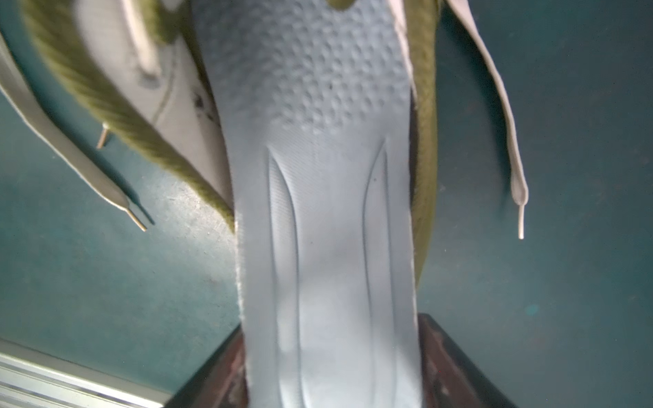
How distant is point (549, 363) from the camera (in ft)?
0.627

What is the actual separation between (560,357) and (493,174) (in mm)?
164

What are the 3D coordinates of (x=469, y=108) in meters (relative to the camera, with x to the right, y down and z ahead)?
(0.085, -0.053, 0.136)

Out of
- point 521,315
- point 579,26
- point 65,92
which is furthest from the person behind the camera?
point 521,315

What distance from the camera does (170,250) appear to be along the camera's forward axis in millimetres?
178

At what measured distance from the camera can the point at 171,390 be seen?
0.229 m

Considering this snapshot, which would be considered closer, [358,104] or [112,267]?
[358,104]

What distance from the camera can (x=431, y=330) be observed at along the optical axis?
0.279 feet

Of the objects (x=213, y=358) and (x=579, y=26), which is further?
(x=579, y=26)

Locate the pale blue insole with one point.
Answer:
(316, 211)

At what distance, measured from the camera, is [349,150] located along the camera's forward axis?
0.257 feet

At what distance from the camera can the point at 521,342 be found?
186 mm

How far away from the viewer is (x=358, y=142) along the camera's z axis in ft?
0.255

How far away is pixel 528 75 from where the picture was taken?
12.9 centimetres

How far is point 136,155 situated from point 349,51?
161 millimetres

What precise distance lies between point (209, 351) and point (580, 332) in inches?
12.01

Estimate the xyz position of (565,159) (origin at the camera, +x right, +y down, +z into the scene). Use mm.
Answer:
(148, -26, 142)
